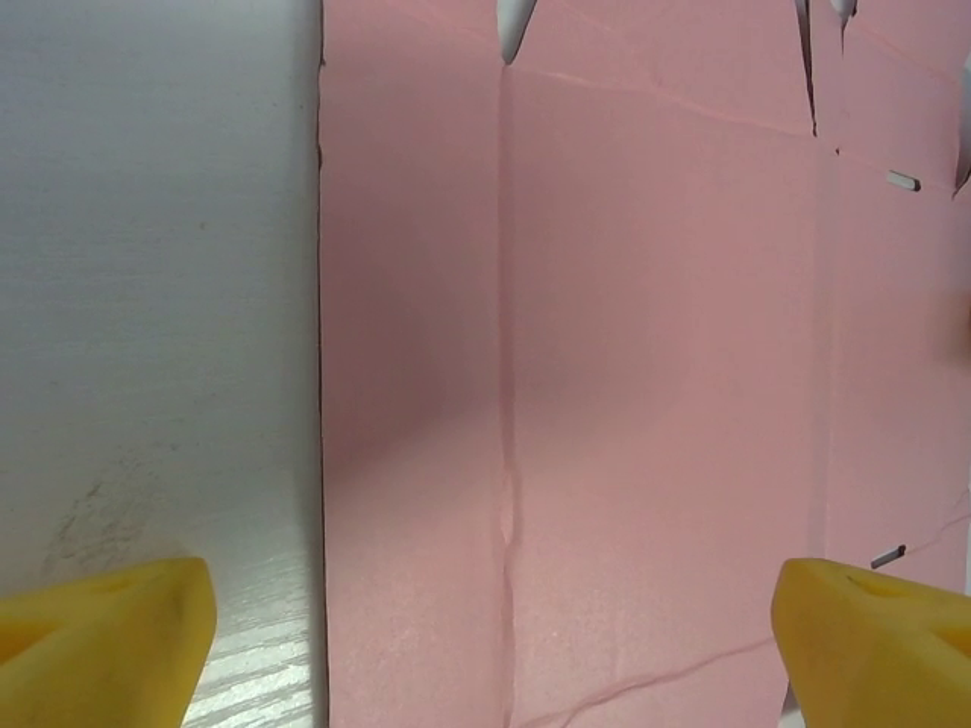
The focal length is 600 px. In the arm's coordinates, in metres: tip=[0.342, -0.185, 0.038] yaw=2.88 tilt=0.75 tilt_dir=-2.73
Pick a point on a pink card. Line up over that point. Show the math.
Pink card: pixel (653, 381)
Where the gripper would land: (415, 542)
Error right in the image ≈ 0.067 m
Error up in the image ≈ 0.028 m
Image right, in the arm's axes = (cos(yaw), sin(yaw)) = (cos(2.88), sin(2.88)) = (-0.966, 0.259)
Image up, in the arm's axes = (-sin(yaw), cos(yaw)) = (-0.259, -0.966)
Move = error right × image right + error up × image up = 0.067 × (-0.966, 0.259) + 0.028 × (-0.259, -0.966) = (-0.072, -0.010) m
Goal = tip + move = (0.342, -0.185) + (-0.072, -0.010) = (0.270, -0.195) m
Distance to move = √((-0.072)² + (-0.010)²) = 0.073 m
Already lined up (within 0.02 m)? 0.073 ≥ 0.02, so no
